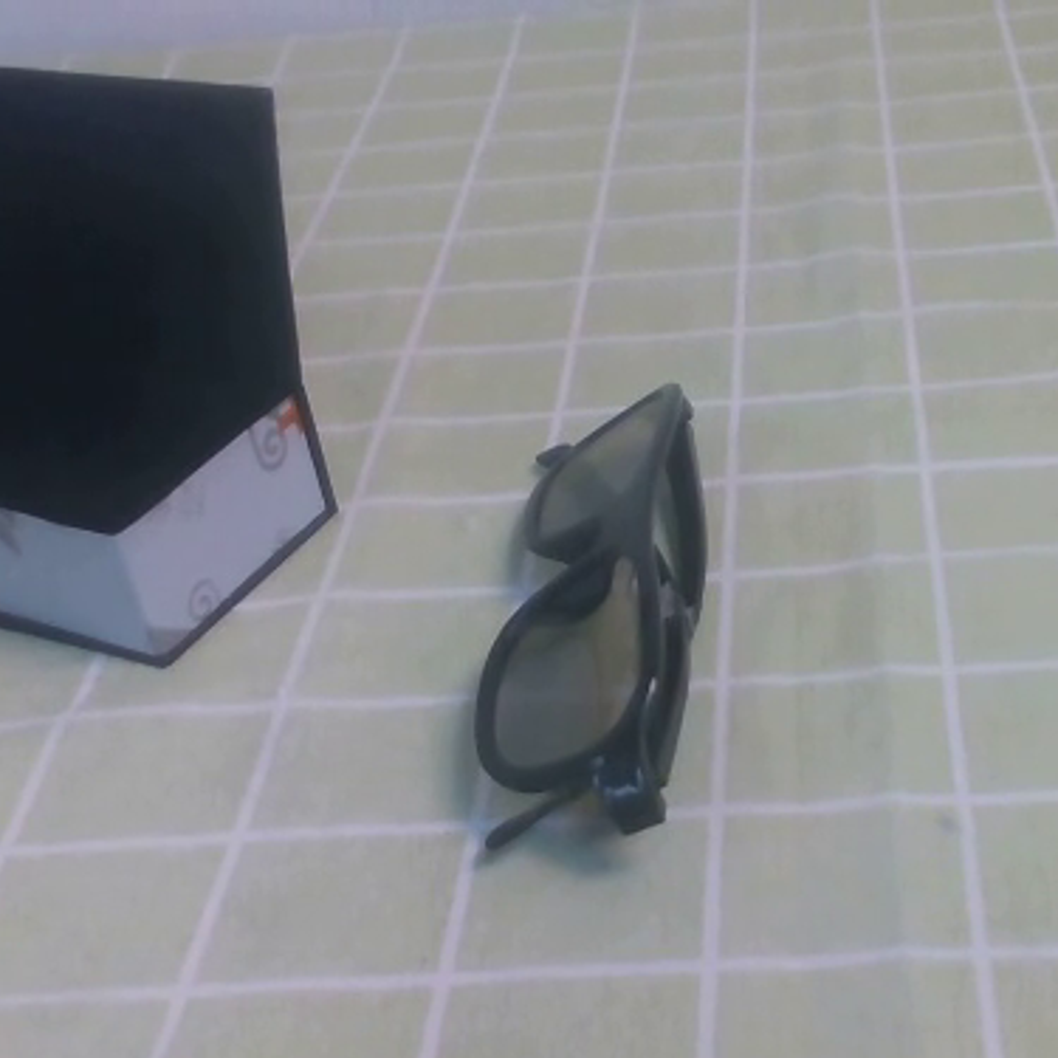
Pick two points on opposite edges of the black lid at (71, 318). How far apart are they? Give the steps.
Physical size ≈ 10.7 cm
Edges: (71, 74), (71, 523)
Apparent size = 523 - 74 = 449 px
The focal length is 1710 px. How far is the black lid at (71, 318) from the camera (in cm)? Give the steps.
Distance = focal length · physical size / apparent size = 1710 · 10.7 / 449 = 40.8 cm
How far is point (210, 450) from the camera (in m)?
0.396
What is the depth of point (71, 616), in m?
0.399
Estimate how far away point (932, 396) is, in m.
0.445
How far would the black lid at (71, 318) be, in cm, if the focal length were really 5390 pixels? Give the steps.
Distance = focal length · physical size / apparent size = 5390 · 10.7 / 449 = 128.4 cm
